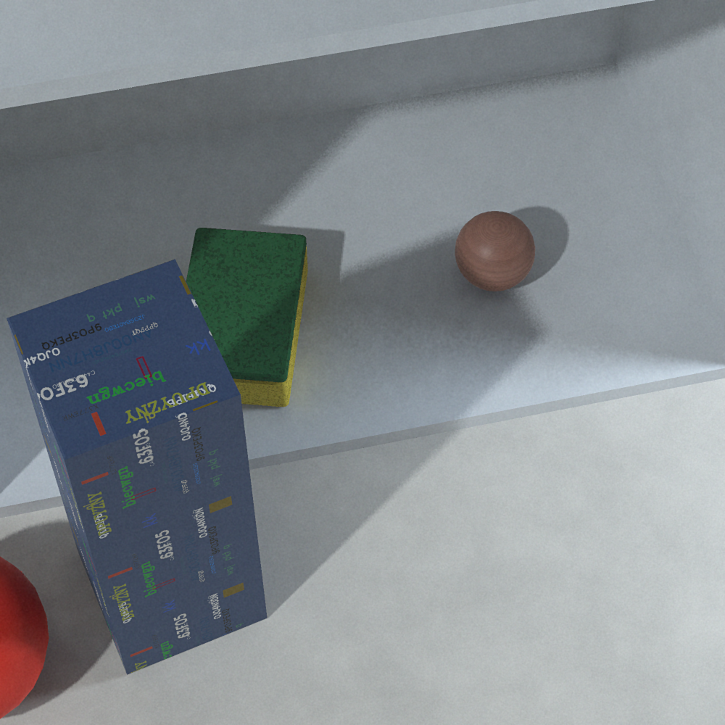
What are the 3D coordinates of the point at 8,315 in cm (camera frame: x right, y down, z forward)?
(-19.0, -2.5, 93.7)

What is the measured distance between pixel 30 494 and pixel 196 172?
22.1 cm

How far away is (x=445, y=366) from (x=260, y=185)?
6.25 inches

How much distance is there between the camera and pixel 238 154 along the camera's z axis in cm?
99.8

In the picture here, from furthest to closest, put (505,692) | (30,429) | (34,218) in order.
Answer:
1. (34,218)
2. (30,429)
3. (505,692)

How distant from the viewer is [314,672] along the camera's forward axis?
0.833 m

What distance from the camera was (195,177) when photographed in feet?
3.244

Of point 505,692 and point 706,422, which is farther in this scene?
point 706,422

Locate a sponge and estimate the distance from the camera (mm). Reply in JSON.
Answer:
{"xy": [252, 305], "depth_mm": 902}

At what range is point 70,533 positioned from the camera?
875mm

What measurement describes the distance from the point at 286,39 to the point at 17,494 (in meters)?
0.328

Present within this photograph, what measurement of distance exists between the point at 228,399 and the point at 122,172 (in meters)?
0.345

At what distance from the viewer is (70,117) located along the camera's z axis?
0.972 m

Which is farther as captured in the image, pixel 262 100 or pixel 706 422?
pixel 262 100

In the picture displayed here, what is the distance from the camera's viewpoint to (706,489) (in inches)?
34.90

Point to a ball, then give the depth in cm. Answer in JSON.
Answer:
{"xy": [494, 251], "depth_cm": 91.0}

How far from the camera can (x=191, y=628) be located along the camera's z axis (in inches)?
32.37

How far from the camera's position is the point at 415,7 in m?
0.656

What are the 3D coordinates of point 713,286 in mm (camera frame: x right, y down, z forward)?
(188, -41, 934)
